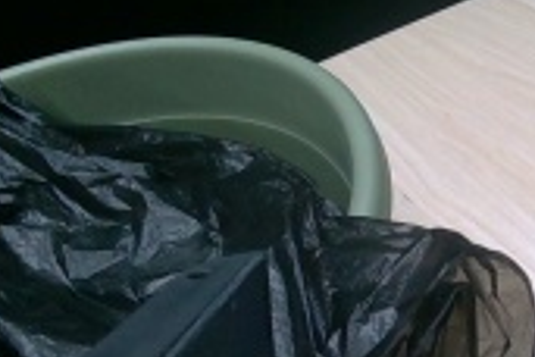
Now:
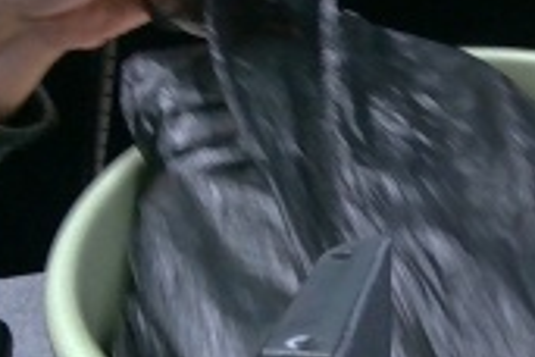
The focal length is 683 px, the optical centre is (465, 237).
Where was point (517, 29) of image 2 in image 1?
out of view
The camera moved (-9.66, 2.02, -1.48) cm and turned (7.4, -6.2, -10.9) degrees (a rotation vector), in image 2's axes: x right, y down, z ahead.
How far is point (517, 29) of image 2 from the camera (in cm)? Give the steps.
In image 1: out of view, so can't triangulate
Depth ~ 137.4 cm
